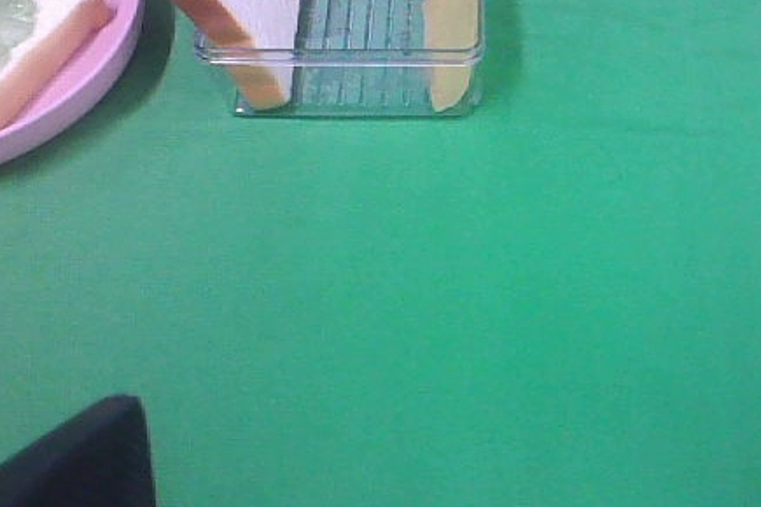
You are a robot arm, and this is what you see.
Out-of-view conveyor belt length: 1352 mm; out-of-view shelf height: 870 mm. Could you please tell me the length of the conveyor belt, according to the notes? The conveyor belt is 1352 mm long.
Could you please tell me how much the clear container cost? I can't tell the container's price from the photo.
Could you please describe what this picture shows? A green surface is seen from above, with part of a pink plate holding a slice of bread at the top left, a clear container with bread and a yellowish piece inside at the top, and a dark gripper part at the bottom left.
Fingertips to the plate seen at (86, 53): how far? about 15.4 inches
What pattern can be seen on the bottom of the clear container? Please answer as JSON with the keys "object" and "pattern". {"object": "clear container", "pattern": "parallel ridges"}
